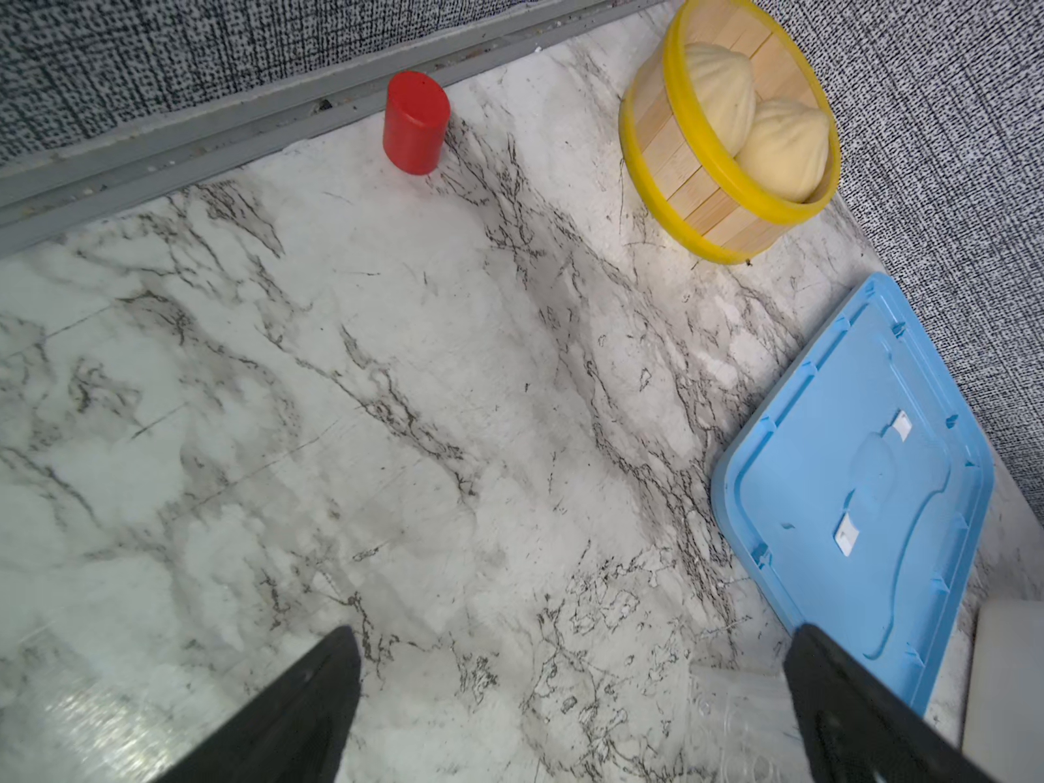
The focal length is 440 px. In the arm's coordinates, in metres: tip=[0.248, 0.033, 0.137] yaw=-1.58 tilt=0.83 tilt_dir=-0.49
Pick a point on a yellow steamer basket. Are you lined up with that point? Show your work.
Yellow steamer basket: at (712, 207)
Going straight down, the gripper lands at: (439, 581)
Gap right in the picture ≈ 0.159 m
Gap up in the picture ≈ 0.218 m
Picture right, in the arm's axes = (cos(yaw), sin(yaw)) = (cos(-1.58), sin(-1.58)) = (-0.009, -1.000)
Picture up, in the arm's axes = (-sin(yaw), cos(yaw)) = (1.000, -0.009)
Move = gap right × picture right + gap up × picture up = 0.159 × (-0.009, -1.000) + 0.218 × (1.000, -0.009) = (0.217, -0.161) m
Goal = tip + move = (0.248, 0.033) + (0.217, -0.161) = (0.465, -0.128) m
Distance to move = √(0.217² + (-0.161)²) = 0.270 m
Lined up (within 0.02 m)? 0.270 ≥ 0.02, so no
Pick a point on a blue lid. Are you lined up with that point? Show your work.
Blue lid: at (851, 491)
Going straight down, the gripper lands at: (439, 581)
Gap right in the picture ≈ 0.322 m
Gap up in the picture ≈ 0.047 m
Picture right, in the arm's axes = (cos(yaw), sin(yaw)) = (cos(-1.58), sin(-1.58)) = (-0.009, -1.000)
Picture up, in the arm's axes = (-sin(yaw), cos(yaw)) = (1.000, -0.009)
Move = gap right × picture right + gap up × picture up = 0.322 × (-0.009, -1.000) + 0.047 × (1.000, -0.009) = (0.044, -0.322) m
Goal = tip + move = (0.248, 0.033) + (0.044, -0.322) = (0.292, -0.289) m
Distance to move = √(0.044² + (-0.322)²) = 0.325 m
Lined up (within 0.02 m)? 0.325 ≥ 0.02, so no
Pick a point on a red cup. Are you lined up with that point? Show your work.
Red cup: at (416, 115)
Going straight down, the gripper lands at: (439, 581)
Gap right in the picture ≈ -0.032 m
Gap up in the picture ≈ 0.206 m
Picture right, in the arm's axes = (cos(yaw), sin(yaw)) = (cos(-1.58), sin(-1.58)) = (-0.009, -1.000)
Picture up, in the arm's axes = (-sin(yaw), cos(yaw)) = (1.000, -0.009)
Move = gap right × picture right + gap up × picture up = -0.032 × (-0.009, -1.000) + 0.206 × (1.000, -0.009) = (0.206, 0.030) m
Goal = tip + move = (0.248, 0.033) + (0.206, 0.030) = (0.454, 0.063) m
Distance to move = √(0.206² + 0.030²) = 0.208 m
Lined up (within 0.02 m)? 0.208 ≥ 0.02, so no
